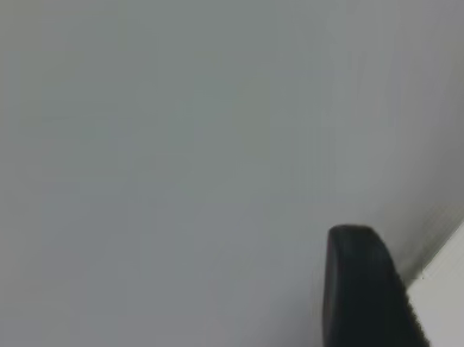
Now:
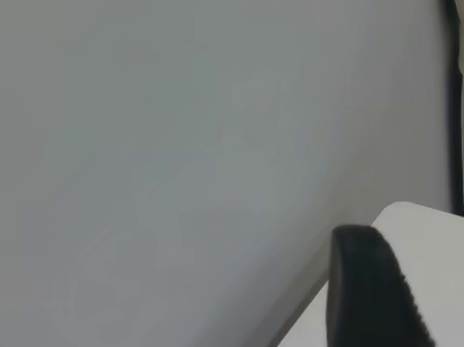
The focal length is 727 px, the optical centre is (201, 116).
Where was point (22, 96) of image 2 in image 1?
[118, 65]
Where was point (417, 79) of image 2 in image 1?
out of view
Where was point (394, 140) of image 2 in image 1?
out of view
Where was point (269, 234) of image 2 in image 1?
[363, 219]
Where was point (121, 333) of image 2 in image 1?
[211, 316]
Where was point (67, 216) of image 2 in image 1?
[160, 193]
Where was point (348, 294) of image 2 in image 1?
on the gripper
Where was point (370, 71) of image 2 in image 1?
out of view
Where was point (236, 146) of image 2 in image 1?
[332, 125]
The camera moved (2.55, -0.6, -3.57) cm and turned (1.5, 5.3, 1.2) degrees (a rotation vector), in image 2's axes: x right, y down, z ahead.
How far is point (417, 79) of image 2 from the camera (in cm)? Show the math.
Same point in image 1: out of view, so can't triangulate
Estimated depth ≈ 116.3 cm
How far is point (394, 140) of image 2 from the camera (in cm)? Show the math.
Same point in image 1: out of view, so can't triangulate
Estimated depth ≈ 112.4 cm
